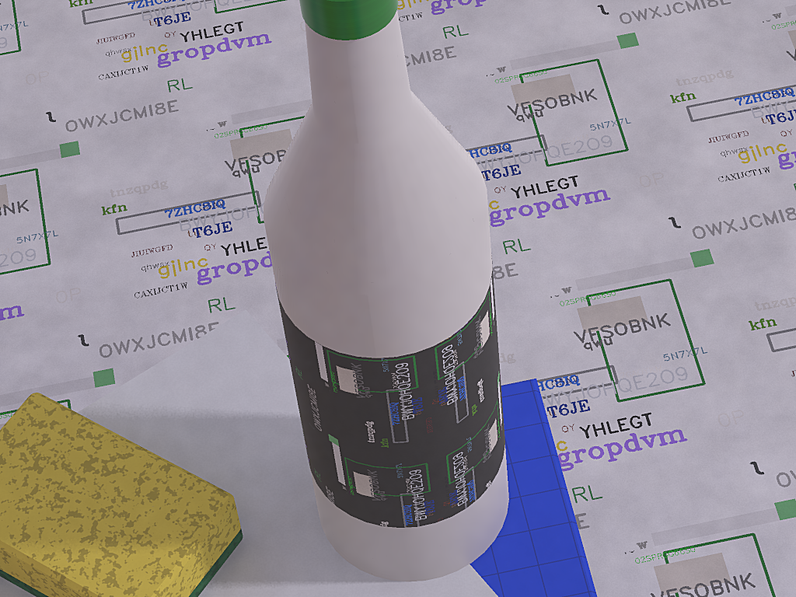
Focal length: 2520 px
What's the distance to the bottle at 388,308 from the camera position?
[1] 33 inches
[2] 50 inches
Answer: 1
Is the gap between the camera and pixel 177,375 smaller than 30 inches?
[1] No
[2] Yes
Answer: 1
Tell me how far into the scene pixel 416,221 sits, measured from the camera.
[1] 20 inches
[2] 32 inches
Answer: 2
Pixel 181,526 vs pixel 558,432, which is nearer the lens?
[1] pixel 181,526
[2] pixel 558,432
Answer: 1
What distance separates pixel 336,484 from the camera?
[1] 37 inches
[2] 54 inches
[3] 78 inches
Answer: 1
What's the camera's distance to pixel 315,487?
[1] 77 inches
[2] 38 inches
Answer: 2
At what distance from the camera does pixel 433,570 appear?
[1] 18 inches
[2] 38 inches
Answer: 2
